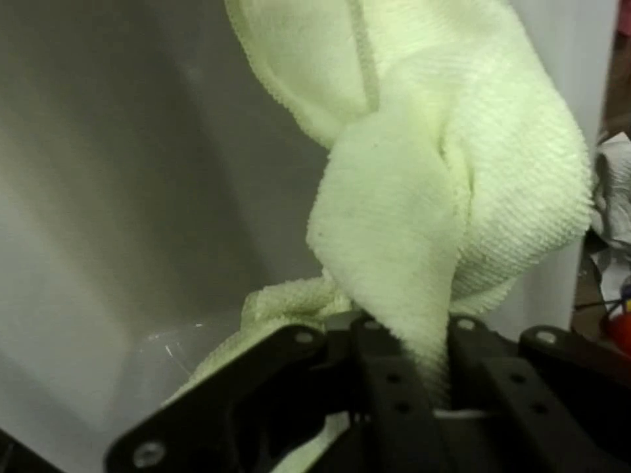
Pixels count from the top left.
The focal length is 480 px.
Compute the depth of pixel (x=111, y=359) in camera coordinates. [cm] Roughly is fine.
31 cm

Compute the depth of pixel (x=298, y=211) in camera coordinates. [cm] Roughly is fine.
28 cm

Compute the depth of pixel (x=31, y=269) in camera coordinates. [cm] Roughly is fine.
25 cm

